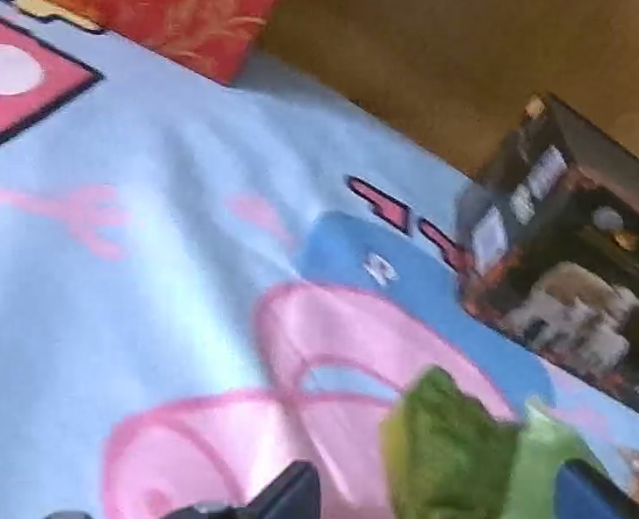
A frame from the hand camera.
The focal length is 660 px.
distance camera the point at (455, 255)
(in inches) About 12.6 in.
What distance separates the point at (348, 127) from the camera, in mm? The camera is 364 mm from the point at (348, 127).
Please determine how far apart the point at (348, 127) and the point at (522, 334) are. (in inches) 6.1 in
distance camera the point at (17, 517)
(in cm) Around 12.8 cm.
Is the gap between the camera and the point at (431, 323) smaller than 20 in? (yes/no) yes
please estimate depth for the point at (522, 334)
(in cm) 28.3 cm, roughly.
